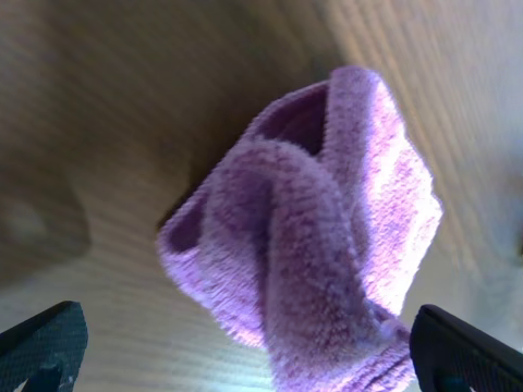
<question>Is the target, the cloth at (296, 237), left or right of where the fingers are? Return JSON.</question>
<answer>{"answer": "right"}</answer>
